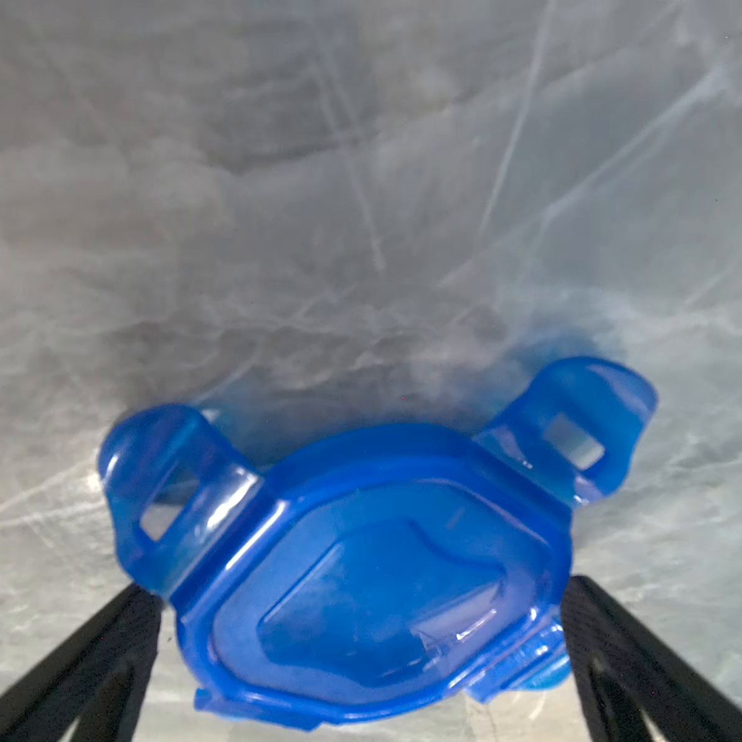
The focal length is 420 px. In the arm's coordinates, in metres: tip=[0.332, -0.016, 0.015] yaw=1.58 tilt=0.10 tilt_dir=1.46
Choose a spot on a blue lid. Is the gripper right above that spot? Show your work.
Blue lid: pixel (362, 578)
Going straight down, the gripper lands at: (362, 598)
Error right in the image ≈ -0.001 m
Error up in the image ≈ 0.012 m
Image right, in the arm's axes = (cos(yaw), sin(yaw)) = (cos(1.58), sin(1.58)) = (-0.009, 1.000)
Image up, in the arm's axes = (-sin(yaw), cos(yaw)) = (-1.000, -0.009)
Move = error right × image right + error up × image up = -0.001 × (-0.009, 1.000) + 0.012 × (-1.000, -0.009) = (-0.012, -0.001) m
Goal = tip + move = (0.332, -0.016) + (-0.012, -0.001) = (0.320, -0.017) m
Length of the move = √((-0.012)² + (-0.001)²) = 0.012 m
Lined up (within 0.02 m)? 0.012 < 0.02, so yes
